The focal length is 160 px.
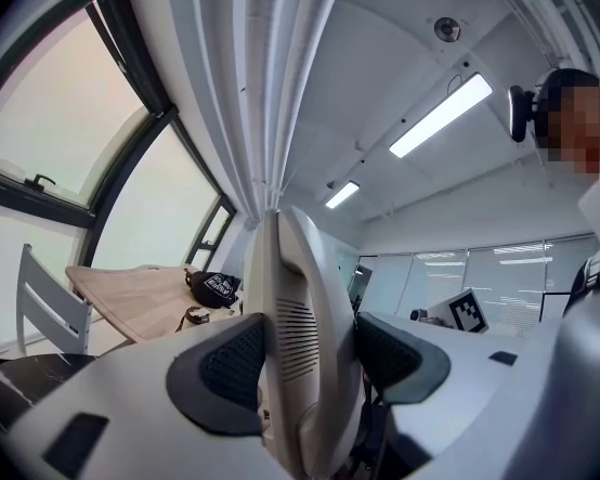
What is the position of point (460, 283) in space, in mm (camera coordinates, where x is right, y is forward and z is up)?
(2252, 1677, -640)

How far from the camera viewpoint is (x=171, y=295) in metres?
0.844

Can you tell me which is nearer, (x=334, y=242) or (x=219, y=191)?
(x=219, y=191)

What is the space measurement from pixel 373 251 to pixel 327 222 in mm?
1534

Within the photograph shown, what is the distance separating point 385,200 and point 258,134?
337.2 centimetres

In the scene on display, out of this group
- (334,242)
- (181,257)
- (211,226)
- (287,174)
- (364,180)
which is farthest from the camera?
(334,242)

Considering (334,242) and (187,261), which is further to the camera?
(334,242)

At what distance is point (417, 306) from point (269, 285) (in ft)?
10.170

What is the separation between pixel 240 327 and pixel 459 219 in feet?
10.775

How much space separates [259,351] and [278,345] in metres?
0.012

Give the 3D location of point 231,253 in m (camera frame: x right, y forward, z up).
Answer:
(-1.481, 3.410, -0.284)

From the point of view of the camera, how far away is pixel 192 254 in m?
2.269

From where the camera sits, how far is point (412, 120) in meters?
1.543

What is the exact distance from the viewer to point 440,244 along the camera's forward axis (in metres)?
2.253

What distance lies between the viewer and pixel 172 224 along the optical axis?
1.616m

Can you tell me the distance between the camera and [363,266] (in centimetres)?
441.1

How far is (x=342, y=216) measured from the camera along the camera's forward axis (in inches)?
188.46

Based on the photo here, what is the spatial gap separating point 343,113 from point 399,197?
223.4cm

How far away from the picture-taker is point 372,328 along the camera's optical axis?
0.075m

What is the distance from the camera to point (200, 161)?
1519 millimetres

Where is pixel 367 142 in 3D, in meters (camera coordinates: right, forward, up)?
(1.045, 2.195, 1.532)

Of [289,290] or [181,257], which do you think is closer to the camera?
[289,290]

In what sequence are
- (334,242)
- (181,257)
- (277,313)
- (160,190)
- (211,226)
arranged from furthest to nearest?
(334,242), (211,226), (181,257), (160,190), (277,313)
